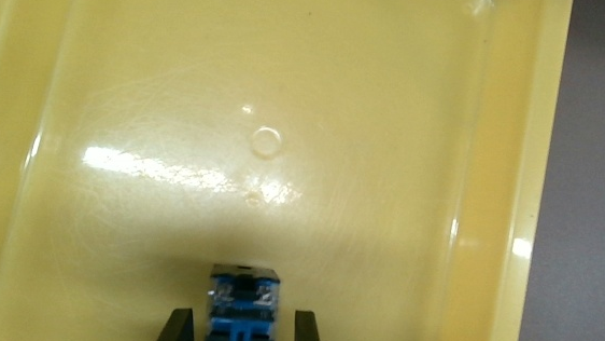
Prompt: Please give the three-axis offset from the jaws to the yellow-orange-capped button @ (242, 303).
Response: left by 2 mm, up by 10 mm, forward by 7 mm

